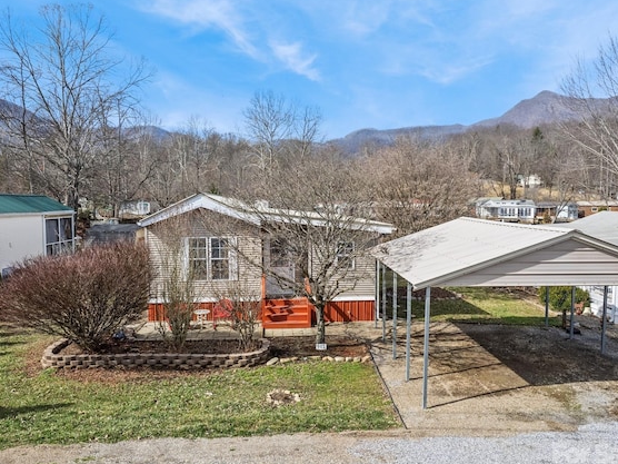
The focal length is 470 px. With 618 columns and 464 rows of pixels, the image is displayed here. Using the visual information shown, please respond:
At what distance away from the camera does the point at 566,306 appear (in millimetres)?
15622

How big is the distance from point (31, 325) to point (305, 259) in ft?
20.2

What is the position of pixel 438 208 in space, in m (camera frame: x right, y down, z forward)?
(5.79, -1.04, 20.95)

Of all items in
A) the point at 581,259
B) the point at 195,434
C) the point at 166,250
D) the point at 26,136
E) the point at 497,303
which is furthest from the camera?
the point at 26,136

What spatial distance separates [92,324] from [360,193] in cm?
767

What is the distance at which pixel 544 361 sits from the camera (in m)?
10.5

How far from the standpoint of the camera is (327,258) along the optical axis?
11.1 meters

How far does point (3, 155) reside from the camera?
33220mm

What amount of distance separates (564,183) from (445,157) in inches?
1040

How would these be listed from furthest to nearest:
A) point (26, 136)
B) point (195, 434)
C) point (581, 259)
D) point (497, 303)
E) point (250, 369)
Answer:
1. point (26, 136)
2. point (497, 303)
3. point (250, 369)
4. point (581, 259)
5. point (195, 434)

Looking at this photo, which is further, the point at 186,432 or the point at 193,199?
the point at 193,199

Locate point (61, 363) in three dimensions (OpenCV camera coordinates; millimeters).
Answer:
(-5247, 2785, 9915)

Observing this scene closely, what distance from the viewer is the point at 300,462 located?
5.92m

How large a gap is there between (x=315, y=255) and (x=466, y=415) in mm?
6108

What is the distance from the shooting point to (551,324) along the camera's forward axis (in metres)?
14.1

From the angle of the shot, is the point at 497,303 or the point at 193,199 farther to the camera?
the point at 497,303

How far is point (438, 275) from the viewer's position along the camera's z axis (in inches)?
295

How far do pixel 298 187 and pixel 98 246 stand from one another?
19.8 feet

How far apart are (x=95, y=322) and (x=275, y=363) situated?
13.2 feet

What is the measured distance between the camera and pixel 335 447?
20.7ft

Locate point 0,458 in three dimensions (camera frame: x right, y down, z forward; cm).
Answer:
(-403, 296, 608)

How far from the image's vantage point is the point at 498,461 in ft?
19.5

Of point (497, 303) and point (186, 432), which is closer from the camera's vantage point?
point (186, 432)
